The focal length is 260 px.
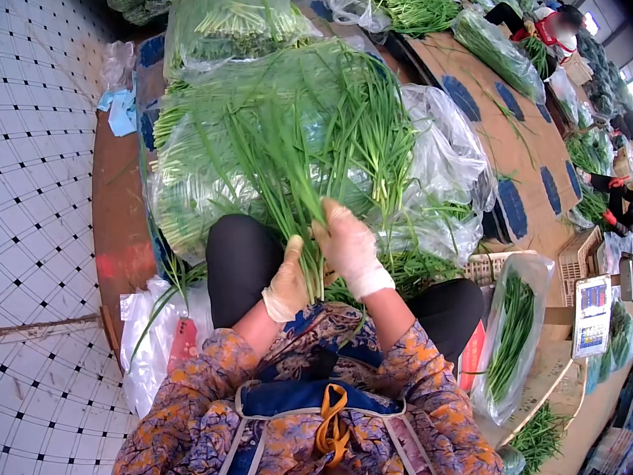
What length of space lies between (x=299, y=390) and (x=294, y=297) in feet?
0.546

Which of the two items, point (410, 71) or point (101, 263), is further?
point (410, 71)

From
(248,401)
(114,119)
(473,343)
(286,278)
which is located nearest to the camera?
(248,401)

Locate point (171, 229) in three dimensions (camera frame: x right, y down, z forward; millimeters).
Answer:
(-297, -18, 486)

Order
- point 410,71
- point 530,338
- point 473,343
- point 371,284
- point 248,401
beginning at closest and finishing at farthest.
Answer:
1. point 248,401
2. point 371,284
3. point 530,338
4. point 473,343
5. point 410,71

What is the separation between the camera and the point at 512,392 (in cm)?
44.8

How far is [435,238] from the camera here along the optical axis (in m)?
0.679

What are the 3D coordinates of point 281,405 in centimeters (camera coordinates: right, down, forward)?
(-3.4, 17.4, 23.2)

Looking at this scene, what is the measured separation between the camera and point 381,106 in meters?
0.519

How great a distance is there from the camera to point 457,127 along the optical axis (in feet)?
2.278

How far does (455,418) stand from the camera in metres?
0.220

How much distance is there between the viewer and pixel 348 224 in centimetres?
35.6

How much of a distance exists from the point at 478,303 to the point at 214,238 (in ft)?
1.765

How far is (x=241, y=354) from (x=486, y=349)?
0.569 m

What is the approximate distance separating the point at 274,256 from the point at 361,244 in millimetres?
177

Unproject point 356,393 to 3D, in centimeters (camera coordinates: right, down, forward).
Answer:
(5.0, 18.1, 26.7)

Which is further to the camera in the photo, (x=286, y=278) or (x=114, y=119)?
(x=114, y=119)

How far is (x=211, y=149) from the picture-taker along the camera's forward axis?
0.479 m

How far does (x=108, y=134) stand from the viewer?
2.637ft

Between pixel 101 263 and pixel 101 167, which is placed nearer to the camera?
pixel 101 263

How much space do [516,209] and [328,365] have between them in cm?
92.6

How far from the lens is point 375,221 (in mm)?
589

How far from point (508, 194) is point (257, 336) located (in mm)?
995
